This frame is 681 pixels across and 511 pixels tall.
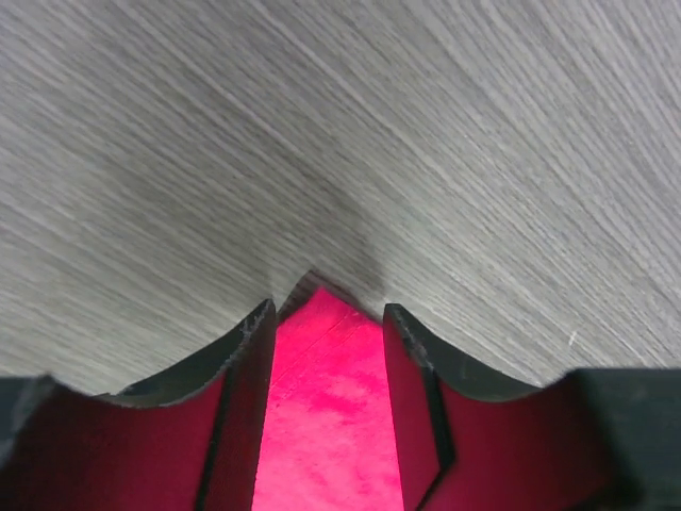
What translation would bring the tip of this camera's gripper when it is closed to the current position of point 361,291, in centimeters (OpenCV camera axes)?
(1.1, -0.6, 0.8)

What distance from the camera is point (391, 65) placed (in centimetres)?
12.5

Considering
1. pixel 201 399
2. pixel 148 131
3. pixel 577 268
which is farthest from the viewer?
pixel 577 268

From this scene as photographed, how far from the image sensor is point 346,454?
194 mm

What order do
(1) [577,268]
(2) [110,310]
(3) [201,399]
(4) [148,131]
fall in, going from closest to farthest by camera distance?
(3) [201,399] < (4) [148,131] < (2) [110,310] < (1) [577,268]

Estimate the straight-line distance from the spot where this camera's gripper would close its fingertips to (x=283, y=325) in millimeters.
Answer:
21

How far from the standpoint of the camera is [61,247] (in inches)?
5.14

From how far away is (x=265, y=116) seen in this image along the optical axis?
0.411 ft

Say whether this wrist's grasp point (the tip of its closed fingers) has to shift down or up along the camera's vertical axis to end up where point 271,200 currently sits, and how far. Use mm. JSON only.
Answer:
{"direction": "up", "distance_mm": 37}

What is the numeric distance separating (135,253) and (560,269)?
16.1cm

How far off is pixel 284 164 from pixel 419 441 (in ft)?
0.290

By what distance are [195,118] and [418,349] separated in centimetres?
9.0

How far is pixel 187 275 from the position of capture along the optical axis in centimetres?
14.2

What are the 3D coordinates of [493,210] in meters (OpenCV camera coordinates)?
(0.056, -0.017, 0.153)

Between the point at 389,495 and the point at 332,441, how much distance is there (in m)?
0.054

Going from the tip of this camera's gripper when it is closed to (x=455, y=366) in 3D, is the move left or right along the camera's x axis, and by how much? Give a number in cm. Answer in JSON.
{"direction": "right", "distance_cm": 2.7}

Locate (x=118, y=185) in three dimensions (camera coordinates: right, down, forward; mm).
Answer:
(-68, -22, 126)

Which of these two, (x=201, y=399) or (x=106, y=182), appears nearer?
(x=201, y=399)

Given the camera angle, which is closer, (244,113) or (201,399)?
(201,399)

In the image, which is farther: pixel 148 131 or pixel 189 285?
pixel 189 285

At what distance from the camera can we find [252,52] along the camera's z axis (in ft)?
0.385

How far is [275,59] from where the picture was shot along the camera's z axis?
0.390 ft

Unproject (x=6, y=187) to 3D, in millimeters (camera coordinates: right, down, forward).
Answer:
(-98, -20, 120)

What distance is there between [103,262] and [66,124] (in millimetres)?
43

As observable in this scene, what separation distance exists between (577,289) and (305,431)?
0.132m

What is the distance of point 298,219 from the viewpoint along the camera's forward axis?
14.1cm

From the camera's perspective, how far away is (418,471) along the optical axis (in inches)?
3.54
